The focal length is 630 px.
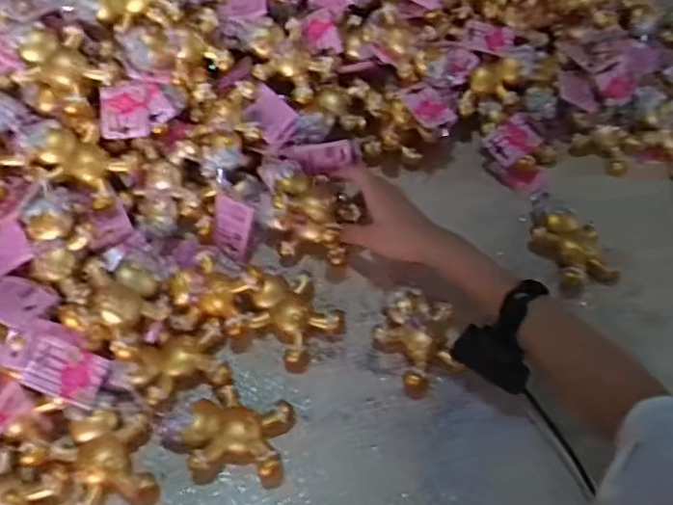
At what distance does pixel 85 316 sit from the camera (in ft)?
1.744

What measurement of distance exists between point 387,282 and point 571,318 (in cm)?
18.8

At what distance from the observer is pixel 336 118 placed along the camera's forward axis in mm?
721

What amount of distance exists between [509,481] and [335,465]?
0.513 ft

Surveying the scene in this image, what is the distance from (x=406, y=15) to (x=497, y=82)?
0.133 meters

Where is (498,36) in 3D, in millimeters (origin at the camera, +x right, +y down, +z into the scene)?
(186, -248, 720)

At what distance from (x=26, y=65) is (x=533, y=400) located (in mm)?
585

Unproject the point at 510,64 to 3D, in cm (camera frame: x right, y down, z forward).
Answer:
(21.1, -22.8, 76.0)

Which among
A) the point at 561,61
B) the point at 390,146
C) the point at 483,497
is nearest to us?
the point at 483,497

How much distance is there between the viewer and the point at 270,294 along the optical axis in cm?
62.0

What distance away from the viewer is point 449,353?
604mm

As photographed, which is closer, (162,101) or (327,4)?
(162,101)

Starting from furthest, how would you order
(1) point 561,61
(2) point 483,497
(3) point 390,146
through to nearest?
(1) point 561,61, (3) point 390,146, (2) point 483,497

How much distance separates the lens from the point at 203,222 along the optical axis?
65.7 centimetres

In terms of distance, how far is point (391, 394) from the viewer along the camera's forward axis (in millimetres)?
599

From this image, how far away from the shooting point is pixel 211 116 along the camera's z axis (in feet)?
2.185

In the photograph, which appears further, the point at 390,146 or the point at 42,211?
the point at 390,146

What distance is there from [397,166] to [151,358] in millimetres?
354

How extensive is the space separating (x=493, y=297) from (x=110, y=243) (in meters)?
0.371

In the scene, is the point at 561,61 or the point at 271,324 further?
the point at 561,61

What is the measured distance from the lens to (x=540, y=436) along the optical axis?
1.863 feet

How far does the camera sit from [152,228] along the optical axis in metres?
0.643

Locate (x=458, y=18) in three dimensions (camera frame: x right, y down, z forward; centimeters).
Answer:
(15.3, -29.4, 78.9)
